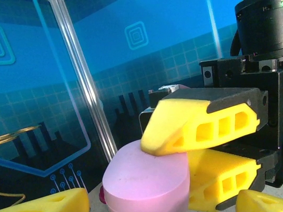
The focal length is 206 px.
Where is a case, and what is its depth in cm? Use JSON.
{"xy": [148, 192], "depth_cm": 8.0}
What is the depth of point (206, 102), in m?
0.103
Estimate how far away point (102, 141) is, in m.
0.833
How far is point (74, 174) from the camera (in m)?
0.704
